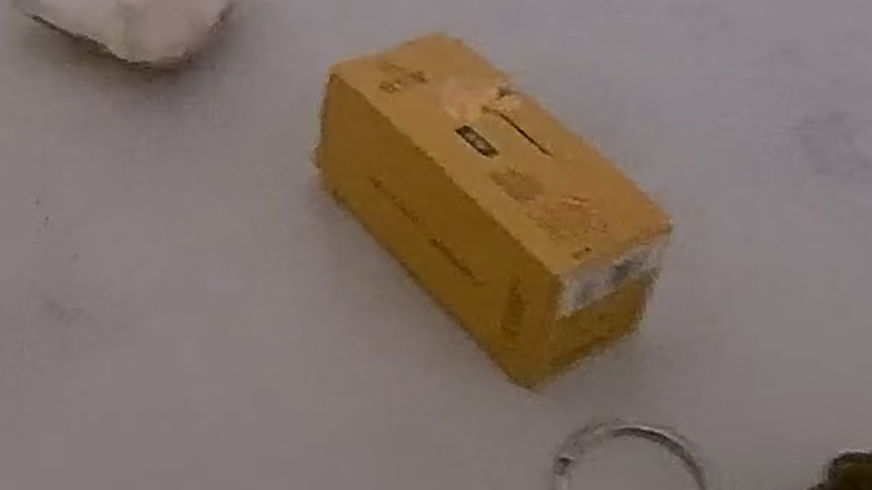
1. Can u tell how long the yellow carton is
Around 77 millimetres, longest side.
2. How wide must the gripper open to fit around the yellow carton?
I'd put it at 42 millimetres.
3. Say the depth of the yellow carton.
Estimated at 198 millimetres.
